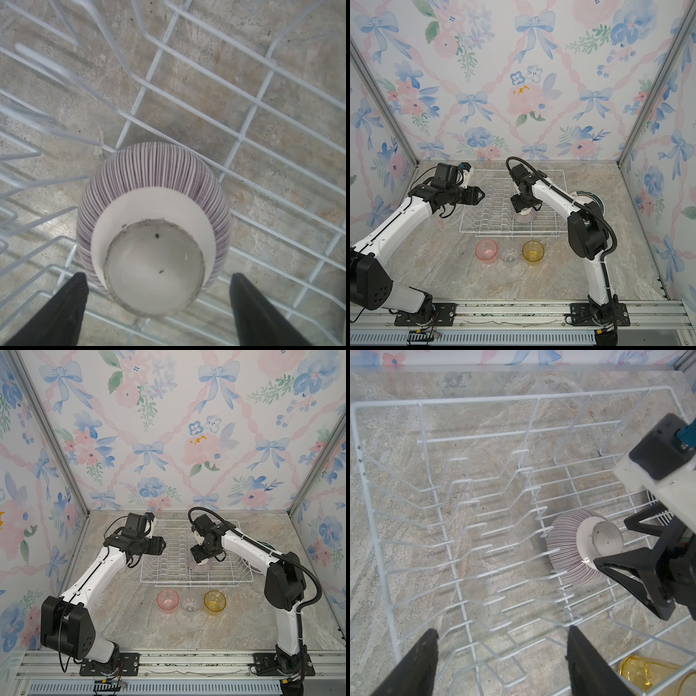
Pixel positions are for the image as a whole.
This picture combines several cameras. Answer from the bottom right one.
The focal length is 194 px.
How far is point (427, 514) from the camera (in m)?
0.29
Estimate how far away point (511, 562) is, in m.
0.30
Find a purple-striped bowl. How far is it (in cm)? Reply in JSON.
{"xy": [571, 545], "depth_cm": 26.3}
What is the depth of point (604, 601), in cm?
32.6
